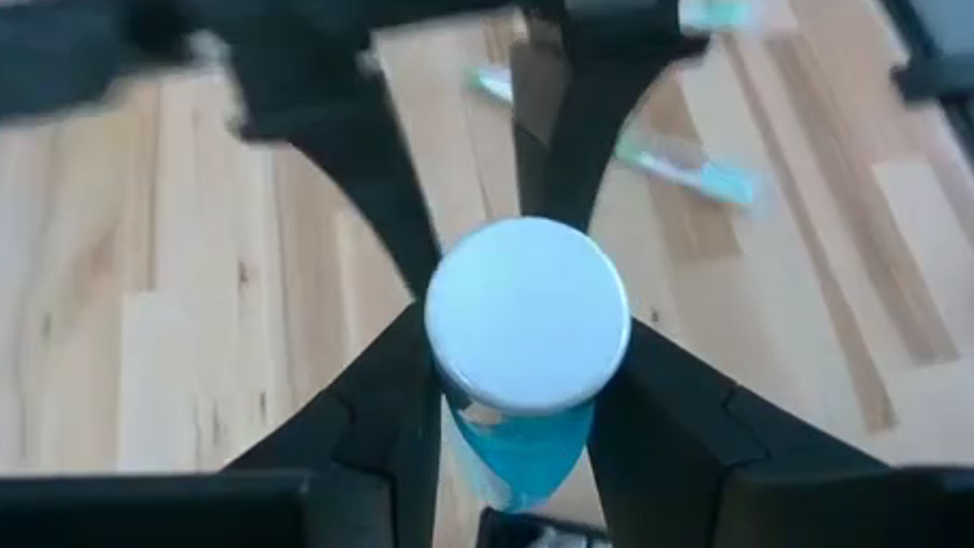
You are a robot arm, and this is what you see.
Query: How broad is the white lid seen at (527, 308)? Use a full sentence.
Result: From the image, the width of the white lid seen at (527, 308) is estimated at 0.9 inches.
